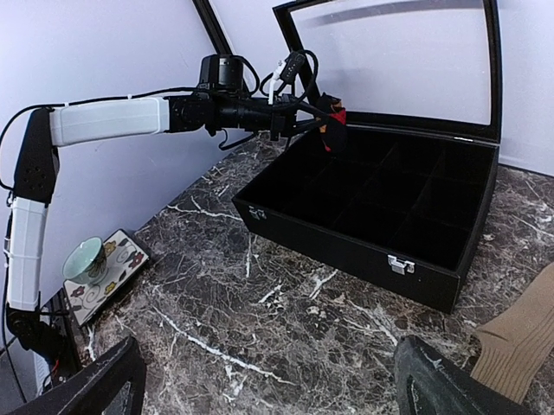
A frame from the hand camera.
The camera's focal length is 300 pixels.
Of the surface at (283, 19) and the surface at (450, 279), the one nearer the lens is the surface at (450, 279).
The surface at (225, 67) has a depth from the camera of 44 cm.
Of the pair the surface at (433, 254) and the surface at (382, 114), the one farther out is the surface at (382, 114).
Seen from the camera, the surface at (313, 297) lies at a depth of 37 cm.
